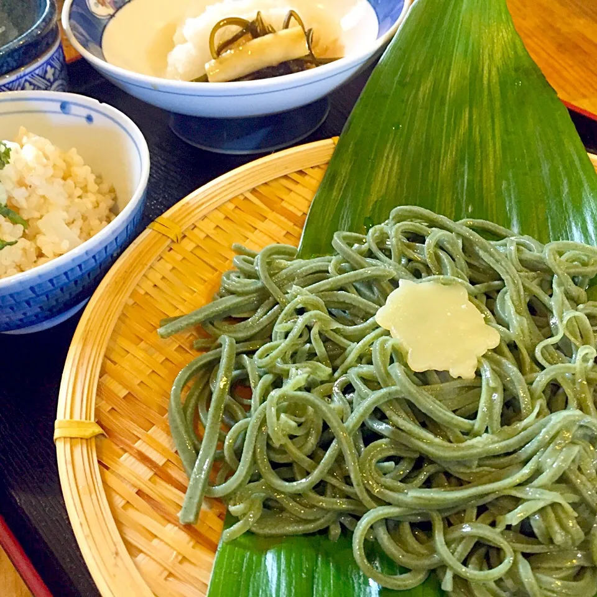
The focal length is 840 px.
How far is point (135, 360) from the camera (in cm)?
30.1
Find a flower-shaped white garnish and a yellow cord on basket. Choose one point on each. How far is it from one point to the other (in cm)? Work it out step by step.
Flower-shaped white garnish: at (437, 327), depth ~ 28.3 cm
Yellow cord on basket: at (76, 429), depth ~ 27.5 cm
Offset across the image ~ 12.3 cm
Depth offset = 28.3 - 27.5 = 0.8 cm
Total distance = sqrt(offset across the image**2 + depth offset**2) = sqrt(12.3**2 + 0.8**2) = 12.3 cm
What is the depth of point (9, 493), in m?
0.295
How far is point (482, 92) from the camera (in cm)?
34.6
